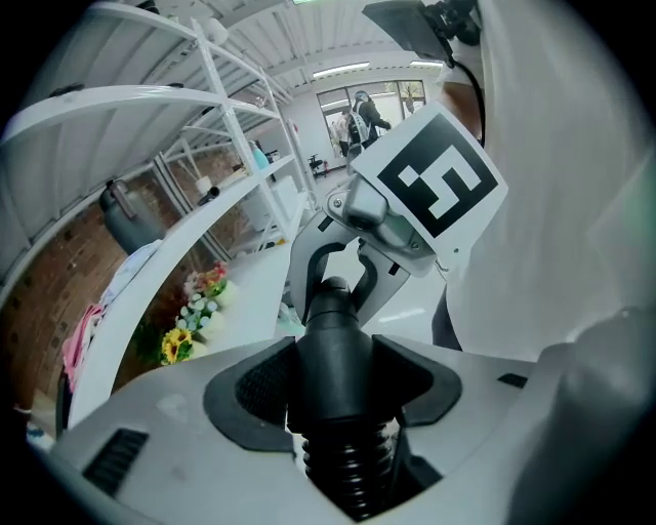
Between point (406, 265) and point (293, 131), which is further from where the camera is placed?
point (293, 131)

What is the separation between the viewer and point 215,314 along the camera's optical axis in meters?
0.550

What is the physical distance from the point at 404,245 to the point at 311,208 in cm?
185.4

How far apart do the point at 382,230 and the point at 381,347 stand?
0.263ft

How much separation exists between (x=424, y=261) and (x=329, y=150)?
5.322 m

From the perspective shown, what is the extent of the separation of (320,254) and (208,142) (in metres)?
1.661

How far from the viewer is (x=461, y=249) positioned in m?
0.085

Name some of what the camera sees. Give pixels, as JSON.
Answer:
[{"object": "hose", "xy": [343, 466]}]

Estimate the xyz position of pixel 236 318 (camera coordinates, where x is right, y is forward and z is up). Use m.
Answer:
(-0.423, 0.601, -0.247)

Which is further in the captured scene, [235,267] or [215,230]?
[215,230]

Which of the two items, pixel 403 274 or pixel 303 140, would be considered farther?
pixel 303 140

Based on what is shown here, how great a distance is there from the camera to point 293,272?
0.133 m

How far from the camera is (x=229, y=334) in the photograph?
0.545 meters

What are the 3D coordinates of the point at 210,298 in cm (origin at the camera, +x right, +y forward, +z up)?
(-53.6, 57.5, -16.1)

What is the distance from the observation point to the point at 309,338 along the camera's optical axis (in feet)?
0.315

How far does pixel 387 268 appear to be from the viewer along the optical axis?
123 mm

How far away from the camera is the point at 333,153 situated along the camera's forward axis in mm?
4222

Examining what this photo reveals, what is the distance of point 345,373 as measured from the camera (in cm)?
7.3
